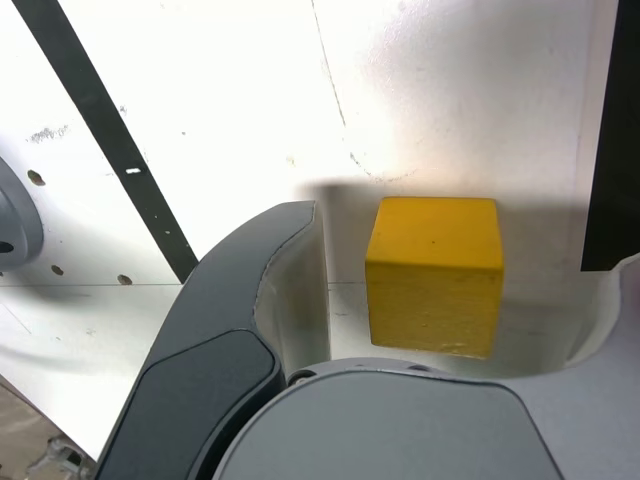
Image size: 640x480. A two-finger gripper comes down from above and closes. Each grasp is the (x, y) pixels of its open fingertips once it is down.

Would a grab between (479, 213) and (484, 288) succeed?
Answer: No

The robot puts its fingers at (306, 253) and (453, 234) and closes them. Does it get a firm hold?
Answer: No

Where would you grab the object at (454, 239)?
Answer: [[350, 248], [525, 258]]

